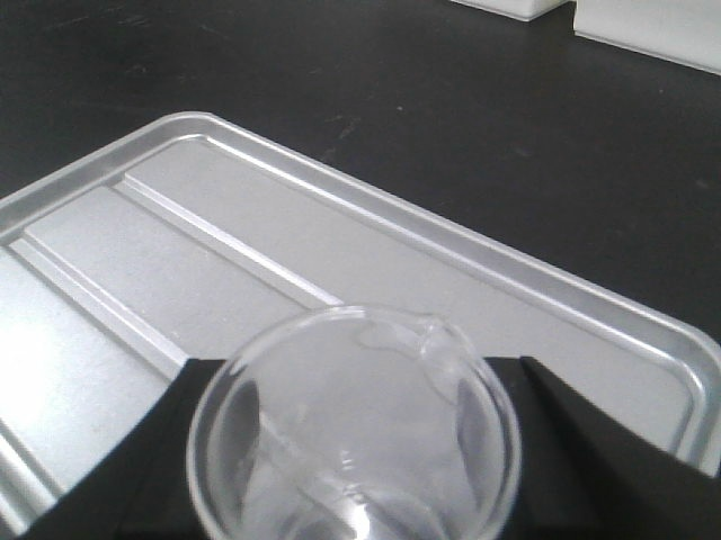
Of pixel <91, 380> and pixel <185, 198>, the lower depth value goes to pixel <91, 380>.
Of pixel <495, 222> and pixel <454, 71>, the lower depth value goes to pixel <495, 222>.
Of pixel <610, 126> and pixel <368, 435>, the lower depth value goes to pixel <368, 435>.
